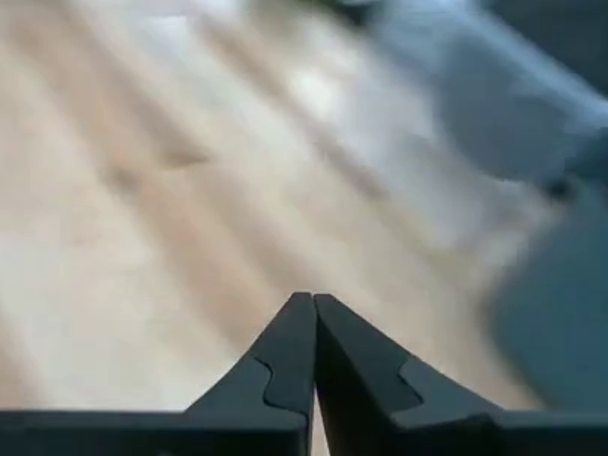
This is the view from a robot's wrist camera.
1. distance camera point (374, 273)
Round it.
About 34 centimeters.
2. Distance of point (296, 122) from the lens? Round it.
About 43 centimeters.
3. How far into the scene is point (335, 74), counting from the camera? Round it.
About 52 centimeters.
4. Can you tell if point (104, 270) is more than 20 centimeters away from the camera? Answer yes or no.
Yes.
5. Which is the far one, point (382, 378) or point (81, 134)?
Point (81, 134).
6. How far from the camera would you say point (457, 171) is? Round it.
About 48 centimeters.
